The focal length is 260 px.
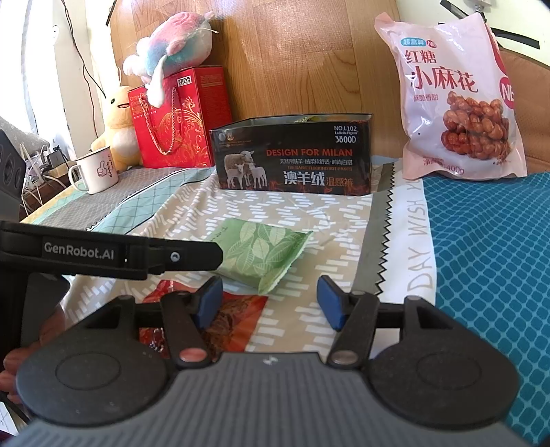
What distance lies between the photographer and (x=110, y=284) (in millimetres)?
196

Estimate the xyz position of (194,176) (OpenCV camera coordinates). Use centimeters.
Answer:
(-12.4, -7.5, 40.3)

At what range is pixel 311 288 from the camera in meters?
0.166

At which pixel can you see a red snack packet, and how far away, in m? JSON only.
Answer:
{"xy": [237, 316], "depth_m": 0.154}

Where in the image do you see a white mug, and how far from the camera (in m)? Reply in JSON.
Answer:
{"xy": [96, 170], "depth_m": 0.443}

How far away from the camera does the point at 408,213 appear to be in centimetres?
21.9

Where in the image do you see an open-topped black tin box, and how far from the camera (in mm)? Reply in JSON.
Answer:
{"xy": [292, 154], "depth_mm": 285}

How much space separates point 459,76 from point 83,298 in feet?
1.585

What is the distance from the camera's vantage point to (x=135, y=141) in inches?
20.87

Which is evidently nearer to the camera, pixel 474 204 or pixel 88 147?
pixel 474 204

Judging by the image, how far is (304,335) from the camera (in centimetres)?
13.5

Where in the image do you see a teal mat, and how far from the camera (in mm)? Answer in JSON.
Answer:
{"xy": [488, 258], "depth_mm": 148}

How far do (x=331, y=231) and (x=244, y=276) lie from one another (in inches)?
3.52

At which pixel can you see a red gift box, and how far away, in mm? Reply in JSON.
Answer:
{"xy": [178, 117], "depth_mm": 447}

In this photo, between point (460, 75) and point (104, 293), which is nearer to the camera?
point (104, 293)

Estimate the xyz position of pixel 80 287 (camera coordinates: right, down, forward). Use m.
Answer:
(-0.179, 0.062, 0.189)

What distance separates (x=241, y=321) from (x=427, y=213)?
0.635 ft

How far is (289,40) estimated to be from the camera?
38.2 cm

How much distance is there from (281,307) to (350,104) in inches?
15.71

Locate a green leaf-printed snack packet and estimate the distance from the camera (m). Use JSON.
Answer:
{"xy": [261, 251], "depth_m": 0.179}

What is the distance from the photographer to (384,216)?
0.221 metres

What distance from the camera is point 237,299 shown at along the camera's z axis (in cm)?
16.7

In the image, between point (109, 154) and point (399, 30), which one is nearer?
point (399, 30)
